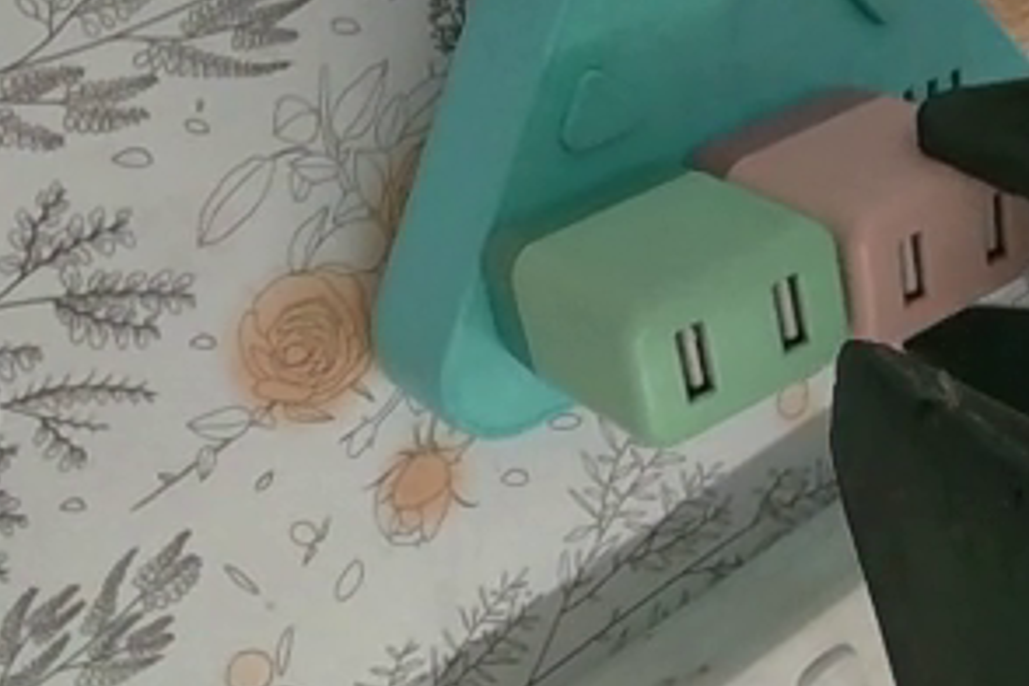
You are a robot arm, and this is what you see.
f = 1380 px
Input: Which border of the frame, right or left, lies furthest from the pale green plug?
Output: left
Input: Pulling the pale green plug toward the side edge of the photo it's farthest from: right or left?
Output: left
